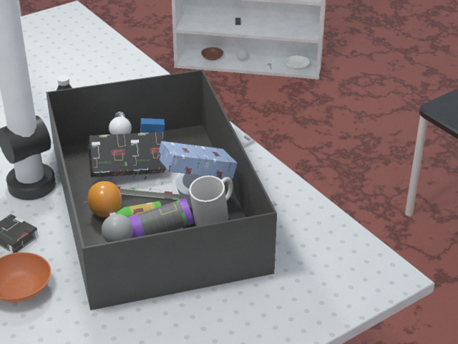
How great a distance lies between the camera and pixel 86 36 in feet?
9.152

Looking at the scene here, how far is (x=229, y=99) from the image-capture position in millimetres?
3923

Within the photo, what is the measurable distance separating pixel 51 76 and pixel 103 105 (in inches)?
15.59

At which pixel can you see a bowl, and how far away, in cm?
[23,276], 192.2 cm

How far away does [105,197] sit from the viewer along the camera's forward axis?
2026mm

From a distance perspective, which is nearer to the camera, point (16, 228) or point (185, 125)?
point (16, 228)

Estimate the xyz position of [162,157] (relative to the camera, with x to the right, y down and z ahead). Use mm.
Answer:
(-148, -33, 2003)

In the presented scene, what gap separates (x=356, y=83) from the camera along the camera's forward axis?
4.032 m

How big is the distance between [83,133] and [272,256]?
2.210ft

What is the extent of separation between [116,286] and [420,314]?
137.6cm

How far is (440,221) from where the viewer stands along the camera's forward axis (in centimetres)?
326.4

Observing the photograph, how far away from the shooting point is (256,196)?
1957 millimetres

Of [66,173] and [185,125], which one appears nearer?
[66,173]

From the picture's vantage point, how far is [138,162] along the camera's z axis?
2.139 m

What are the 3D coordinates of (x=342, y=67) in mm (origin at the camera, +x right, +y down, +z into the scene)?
(526, -486, 4149)

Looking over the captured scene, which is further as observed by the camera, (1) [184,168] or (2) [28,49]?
(2) [28,49]

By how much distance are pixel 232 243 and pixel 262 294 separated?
13.3 centimetres

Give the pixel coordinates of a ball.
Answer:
(117,228)

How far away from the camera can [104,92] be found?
2248mm
